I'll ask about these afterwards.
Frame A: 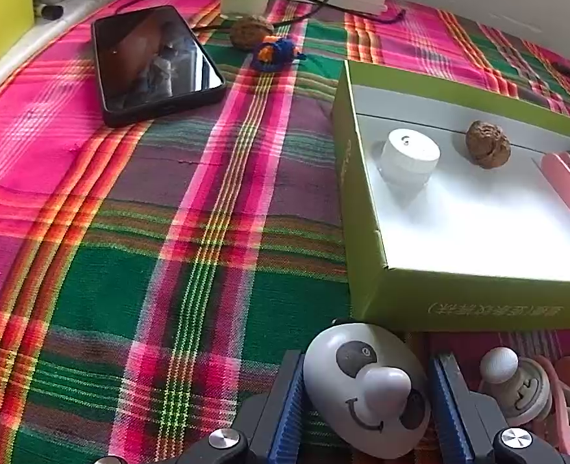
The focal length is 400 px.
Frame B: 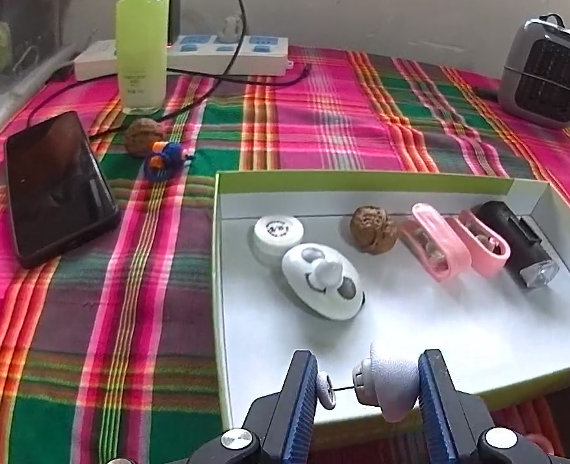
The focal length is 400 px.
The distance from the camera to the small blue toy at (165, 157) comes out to 26.4 cm.
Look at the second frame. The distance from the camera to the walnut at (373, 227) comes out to 21.7 cm.
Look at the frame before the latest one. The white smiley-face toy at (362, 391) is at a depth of 10.0 cm.
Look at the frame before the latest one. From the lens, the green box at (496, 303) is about 12.1 cm away.
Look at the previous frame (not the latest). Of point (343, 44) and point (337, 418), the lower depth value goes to point (337, 418).
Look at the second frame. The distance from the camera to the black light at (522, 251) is 21.7 cm.
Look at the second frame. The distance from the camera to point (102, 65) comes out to 40.1 cm.
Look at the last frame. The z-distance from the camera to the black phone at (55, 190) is 24.4 cm.
